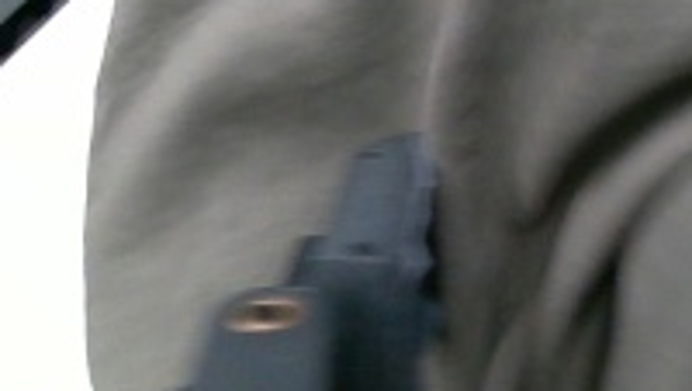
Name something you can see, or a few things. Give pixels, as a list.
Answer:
- cloth (686, 32)

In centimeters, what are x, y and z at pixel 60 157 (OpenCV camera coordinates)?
(-11.5, -1.6, 33.3)

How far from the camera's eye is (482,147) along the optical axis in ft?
0.35

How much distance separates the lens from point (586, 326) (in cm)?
9.2

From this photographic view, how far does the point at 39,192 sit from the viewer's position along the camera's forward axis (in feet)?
1.06

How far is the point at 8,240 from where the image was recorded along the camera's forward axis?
0.31 meters

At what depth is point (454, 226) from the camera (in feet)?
0.34

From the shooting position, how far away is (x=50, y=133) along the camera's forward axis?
35.0 cm

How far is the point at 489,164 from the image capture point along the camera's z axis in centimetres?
10.6

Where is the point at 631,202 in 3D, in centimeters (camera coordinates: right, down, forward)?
(3.6, 0.1, 9.2)

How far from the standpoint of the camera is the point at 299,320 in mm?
78
